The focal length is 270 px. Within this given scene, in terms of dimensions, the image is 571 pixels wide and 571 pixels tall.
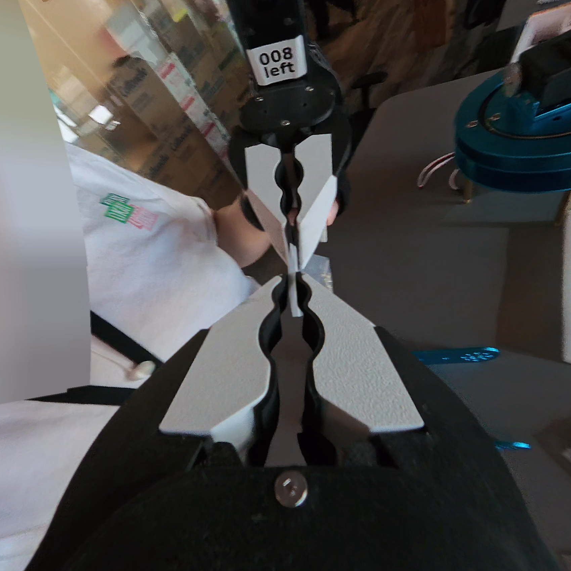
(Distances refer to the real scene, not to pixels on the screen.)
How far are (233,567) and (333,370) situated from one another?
48 mm

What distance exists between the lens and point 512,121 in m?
0.189

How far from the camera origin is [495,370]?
175mm

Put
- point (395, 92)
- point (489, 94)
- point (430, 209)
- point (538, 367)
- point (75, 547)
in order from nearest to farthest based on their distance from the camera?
1. point (75, 547)
2. point (538, 367)
3. point (489, 94)
4. point (430, 209)
5. point (395, 92)

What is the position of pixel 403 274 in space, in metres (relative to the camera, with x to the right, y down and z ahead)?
(0.110, -0.008, 0.248)

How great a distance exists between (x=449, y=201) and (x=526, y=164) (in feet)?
0.302

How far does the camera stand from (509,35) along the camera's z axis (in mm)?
1113

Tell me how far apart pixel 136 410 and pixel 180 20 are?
10.208 ft

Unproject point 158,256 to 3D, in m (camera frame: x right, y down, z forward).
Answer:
(-0.134, -0.028, 0.295)

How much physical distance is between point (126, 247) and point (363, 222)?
0.252 metres

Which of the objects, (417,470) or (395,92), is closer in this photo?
(417,470)

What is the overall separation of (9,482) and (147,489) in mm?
238

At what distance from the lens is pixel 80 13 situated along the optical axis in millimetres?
1849

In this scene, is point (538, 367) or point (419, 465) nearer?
point (419, 465)

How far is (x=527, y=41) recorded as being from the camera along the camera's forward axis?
3.135 feet

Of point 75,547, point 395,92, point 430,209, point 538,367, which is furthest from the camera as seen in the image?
point 395,92

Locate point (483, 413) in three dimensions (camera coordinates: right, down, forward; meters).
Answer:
(0.129, 0.084, 0.165)

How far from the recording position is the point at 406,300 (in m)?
0.233

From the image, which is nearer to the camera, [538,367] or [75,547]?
[75,547]

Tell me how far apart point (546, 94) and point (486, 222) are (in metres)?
0.095

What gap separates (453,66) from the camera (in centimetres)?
241.5

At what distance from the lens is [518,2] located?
1223 mm

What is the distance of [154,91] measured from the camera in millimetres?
2169
